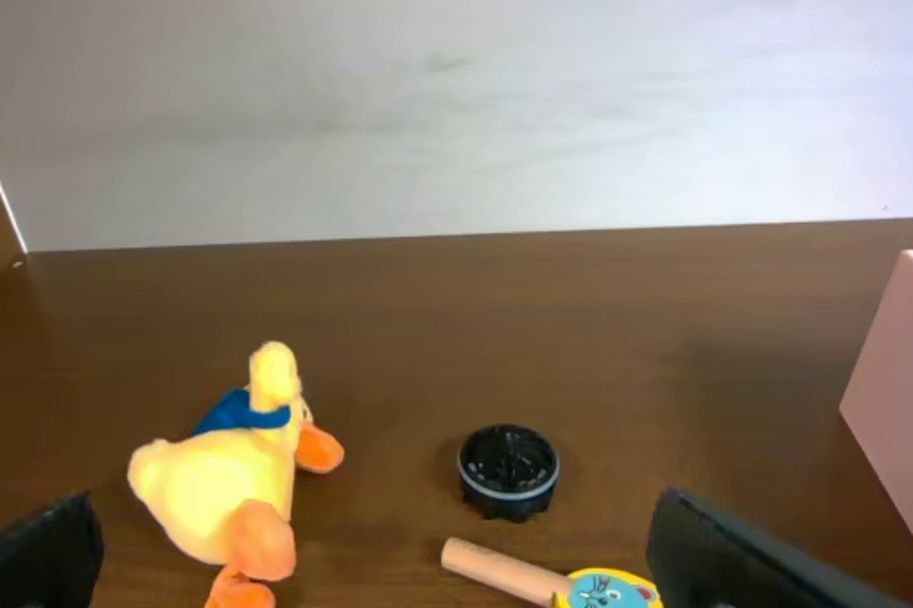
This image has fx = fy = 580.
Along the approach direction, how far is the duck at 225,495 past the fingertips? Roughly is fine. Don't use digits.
Thirteen centimetres
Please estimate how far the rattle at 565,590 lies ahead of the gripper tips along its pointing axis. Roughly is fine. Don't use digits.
Ten centimetres
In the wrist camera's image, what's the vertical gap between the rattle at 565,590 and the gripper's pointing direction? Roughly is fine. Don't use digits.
Down by fourteen centimetres
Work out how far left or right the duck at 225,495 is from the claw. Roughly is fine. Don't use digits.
Left by seven centimetres
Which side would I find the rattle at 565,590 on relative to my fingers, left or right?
Right
